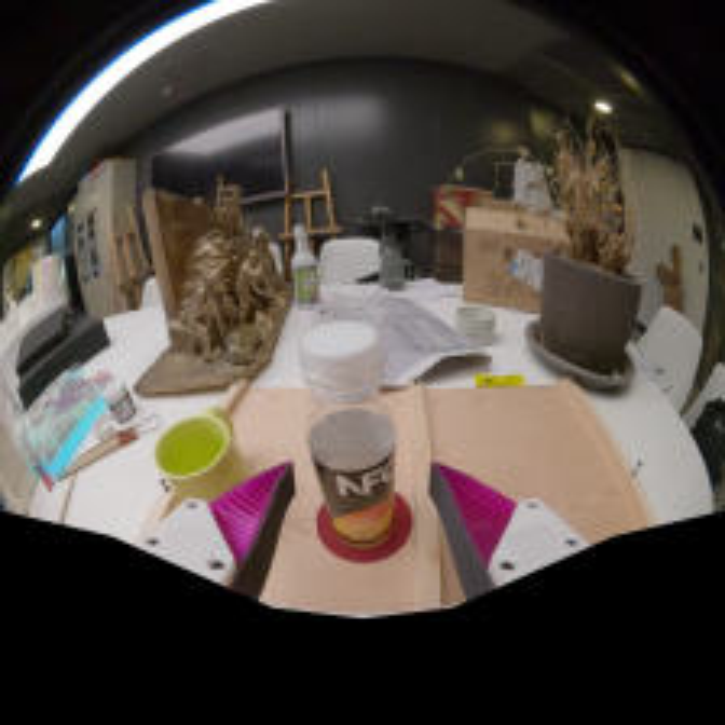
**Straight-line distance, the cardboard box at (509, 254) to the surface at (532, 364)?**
Best guess: 34.2 cm.

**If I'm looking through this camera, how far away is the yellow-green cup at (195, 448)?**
The yellow-green cup at (195, 448) sits about 23.7 cm away.

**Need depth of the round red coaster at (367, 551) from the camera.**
The camera is 20.6 cm from the round red coaster at (367, 551).

